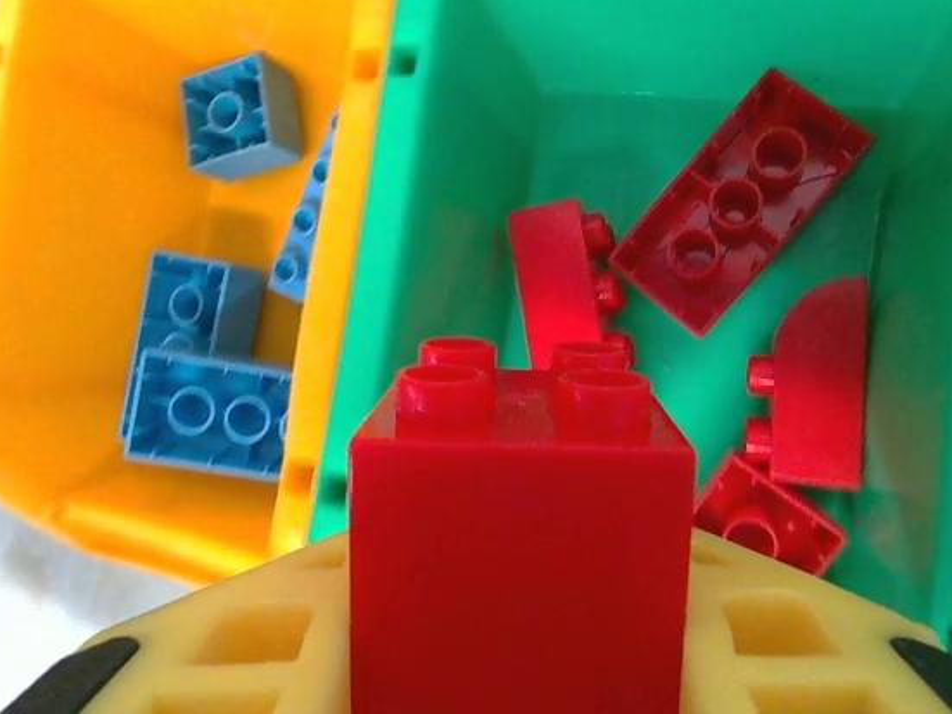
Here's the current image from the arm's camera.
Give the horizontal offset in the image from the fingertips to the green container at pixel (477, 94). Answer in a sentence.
Compared with the fingertips, the green container at pixel (477, 94) sits off to the side by 0.8 cm to the left.
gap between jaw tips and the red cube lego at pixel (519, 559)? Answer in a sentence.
Right now, the red cube lego at pixel (519, 559) is 3.7 cm from the gripper tips.
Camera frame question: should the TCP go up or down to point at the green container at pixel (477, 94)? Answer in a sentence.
Going by the hand-eye camera, the hand must shift toward the green container at pixel (477, 94) up.
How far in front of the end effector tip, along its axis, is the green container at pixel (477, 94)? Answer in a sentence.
The green container at pixel (477, 94) lies ahead of the gripper tips, along the gripper axis, by 9.9 cm.
